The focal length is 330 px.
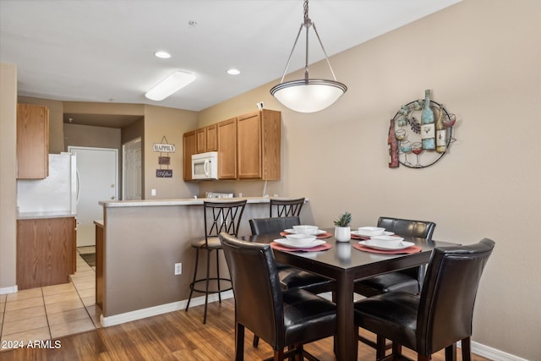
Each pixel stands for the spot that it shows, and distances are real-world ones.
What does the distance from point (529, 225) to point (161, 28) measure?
10.4ft

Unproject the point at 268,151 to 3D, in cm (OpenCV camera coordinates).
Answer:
(-3, -36, 415)

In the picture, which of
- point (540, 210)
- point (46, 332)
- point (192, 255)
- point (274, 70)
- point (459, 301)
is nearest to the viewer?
point (459, 301)

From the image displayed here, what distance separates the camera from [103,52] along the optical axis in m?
3.42

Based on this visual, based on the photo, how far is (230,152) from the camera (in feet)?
15.4

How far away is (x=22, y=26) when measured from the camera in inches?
112

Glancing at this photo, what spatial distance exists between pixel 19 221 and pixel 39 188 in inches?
23.8

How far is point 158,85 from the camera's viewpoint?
441 cm

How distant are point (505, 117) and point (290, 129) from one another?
233 centimetres

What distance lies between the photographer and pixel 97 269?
3227 mm

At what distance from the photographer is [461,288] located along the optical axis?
1548 millimetres

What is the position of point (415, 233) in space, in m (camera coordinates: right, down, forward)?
(1.07, 0.39, 2.44)

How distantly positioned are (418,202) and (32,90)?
5.22 meters

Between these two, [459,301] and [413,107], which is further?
[413,107]

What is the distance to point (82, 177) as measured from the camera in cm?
659

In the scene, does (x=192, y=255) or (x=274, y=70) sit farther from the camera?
(x=274, y=70)

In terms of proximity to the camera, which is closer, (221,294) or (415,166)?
(415,166)

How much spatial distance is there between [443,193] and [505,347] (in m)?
1.13

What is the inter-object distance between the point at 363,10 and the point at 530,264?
7.14 feet

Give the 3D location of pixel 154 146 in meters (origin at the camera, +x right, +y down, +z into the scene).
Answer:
(-1.99, -0.58, 5.69)

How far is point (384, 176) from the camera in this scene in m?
3.07

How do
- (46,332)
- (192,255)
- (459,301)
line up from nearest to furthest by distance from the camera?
(459,301), (46,332), (192,255)

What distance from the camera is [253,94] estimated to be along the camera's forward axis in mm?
4766
